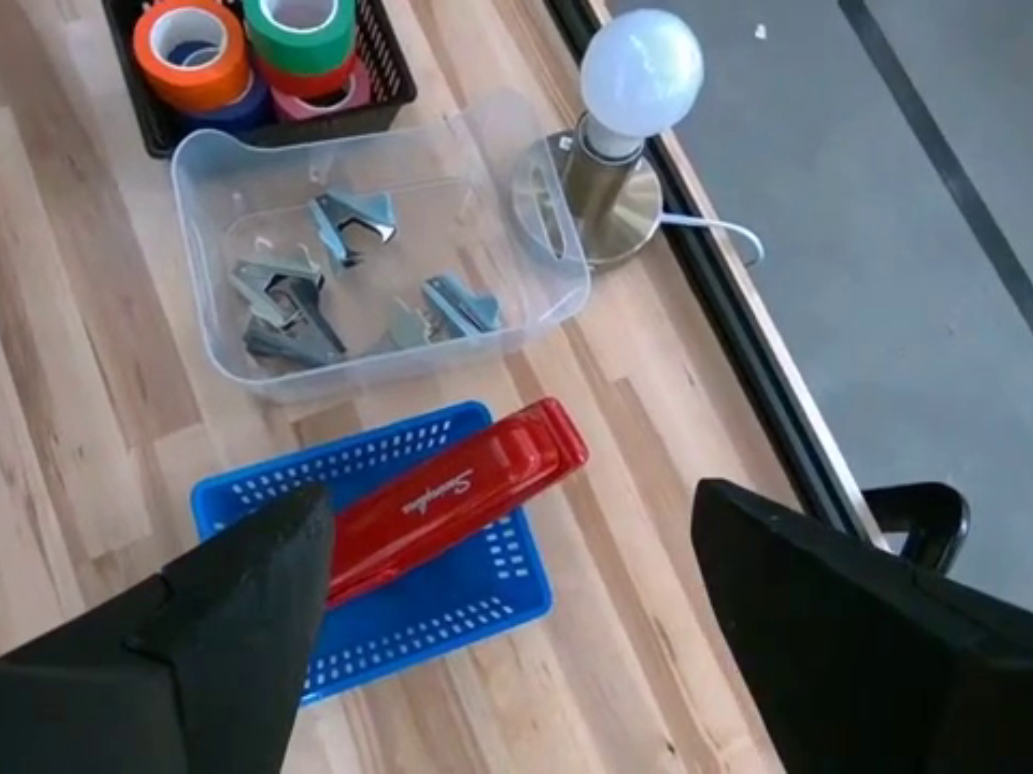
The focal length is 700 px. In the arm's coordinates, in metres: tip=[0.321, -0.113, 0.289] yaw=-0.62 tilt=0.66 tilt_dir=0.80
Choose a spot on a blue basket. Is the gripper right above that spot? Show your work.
Blue basket: pixel (403, 626)
Spot straight below the gripper: (425, 567)
Gap right in the picture ≈ -0.008 m
Gap up in the picture ≈ -0.029 m
Picture right, in the arm's axes = (cos(yaw), sin(yaw)) = (cos(-0.62), sin(-0.62)) = (0.814, -0.581)
Picture up, in the arm's axes = (-sin(yaw), cos(yaw)) = (0.581, 0.814)
Move = gap right × picture right + gap up × picture up = -0.008 × (0.814, -0.581) + (-0.029) × (0.581, 0.814) = (-0.023, -0.019) m
New position = tip + move = (0.321, -0.113) + (-0.023, -0.019) = (0.298, -0.132) m
Length of the move = √((-0.023)² + (-0.019)²) = 0.030 m
Lined up (within 0.02 m)? 0.030 ≥ 0.02, so no
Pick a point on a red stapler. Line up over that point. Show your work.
Red stapler: pixel (457, 499)
Spot straight below the gripper: (425, 567)
Gap right in the picture ≈ 0.010 m
Gap up in the picture ≈ 0.027 m
Picture right, in the arm's axes = (cos(yaw), sin(yaw)) = (cos(-0.62), sin(-0.62)) = (0.814, -0.581)
Picture up, in the arm's axes = (-sin(yaw), cos(yaw)) = (0.581, 0.814)
Move = gap right × picture right + gap up × picture up = 0.010 × (0.814, -0.581) + 0.027 × (0.581, 0.814) = (0.024, 0.016) m
New position = tip + move = (0.321, -0.113) + (0.024, 0.016) = (0.345, -0.097) m
Length of the move = √(0.024² + 0.016²) = 0.029 m
Lined up to begin with (within 0.02 m)? 0.029 ≥ 0.02, so no
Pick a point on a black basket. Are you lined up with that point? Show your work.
Black basket: pixel (381, 87)
Spot straight below the gripper: (425, 567)
Gap right in the picture ≈ -0.029 m
Gap up in the picture ≈ 0.296 m
Picture right, in the arm's axes = (cos(yaw), sin(yaw)) = (cos(-0.62), sin(-0.62)) = (0.814, -0.581)
Picture up, in the arm's axes = (-sin(yaw), cos(yaw)) = (0.581, 0.814)
Move = gap right × picture right + gap up × picture up = -0.029 × (0.814, -0.581) + 0.296 × (0.581, 0.814) = (0.148, 0.258) m
New position = tip + move = (0.321, -0.113) + (0.148, 0.258) = (0.469, 0.145) m
Length of the move = √(0.148² + 0.258²) = 0.297 m
Lined up (within 0.02 m)? 0.297 ≥ 0.02, so no
